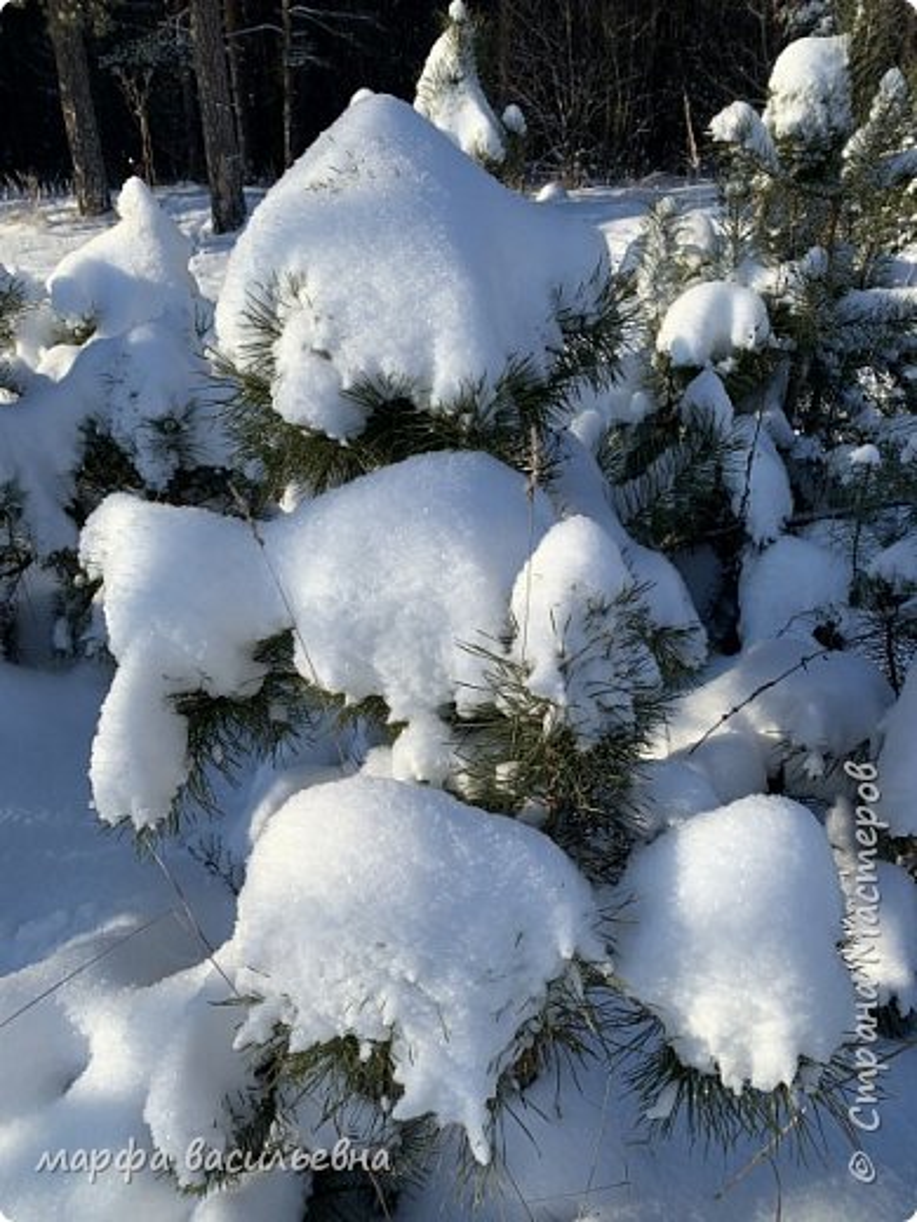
What is the distance between the camera and the snow-covered pine tree at x=400, y=633?
[A] 1.21 m
[B] 0.76 m
[C] 0.48 m
[A]

Taking depth into account, what's the distance between the snow-covered pine tree at x=400, y=633 and the spot at x=774, y=964?
[A] 0.44 m
[B] 0.76 m
[C] 0.26 m
[D] 0.15 m
[A]

For the log: distance between the spot at x=908, y=1051 and the spot at x=330, y=205?
[A] 1.35 m
[B] 2.92 m
[C] 1.98 m
[A]

How much distance separates the camera from the spot at x=384, y=835?
[A] 1.11 m
[B] 2.13 m
[C] 4.07 m
[D] 0.58 m
[A]

The spot at x=330, y=205 and the spot at x=908, y=1051: which of them is farther from the lens?
[A] the spot at x=330, y=205
[B] the spot at x=908, y=1051
[B]

What is the distance between the camera and the spot at x=774, y=964?
[A] 0.50 m
[B] 1.06 m
[C] 0.73 m
[B]

